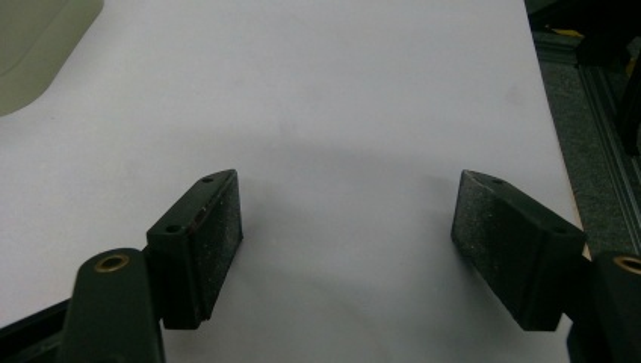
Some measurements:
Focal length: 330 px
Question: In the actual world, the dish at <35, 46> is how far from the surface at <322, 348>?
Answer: 153 millimetres

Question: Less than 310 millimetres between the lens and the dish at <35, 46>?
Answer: yes

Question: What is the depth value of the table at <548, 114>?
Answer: 131 millimetres

